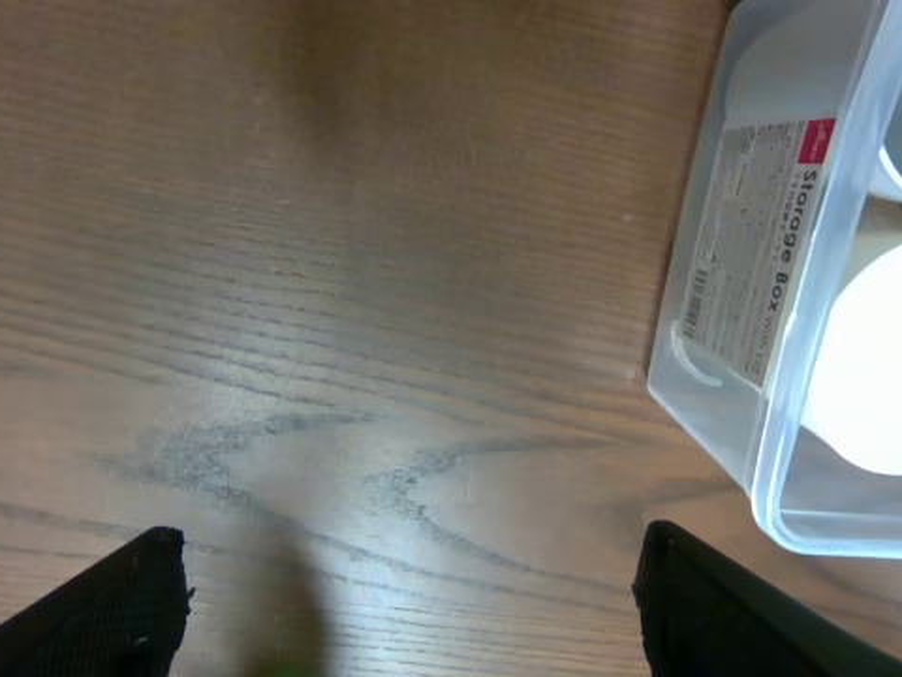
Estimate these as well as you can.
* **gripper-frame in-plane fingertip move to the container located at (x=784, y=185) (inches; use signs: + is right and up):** +4.6, +1.3
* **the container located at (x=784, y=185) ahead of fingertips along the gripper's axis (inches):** 4.5
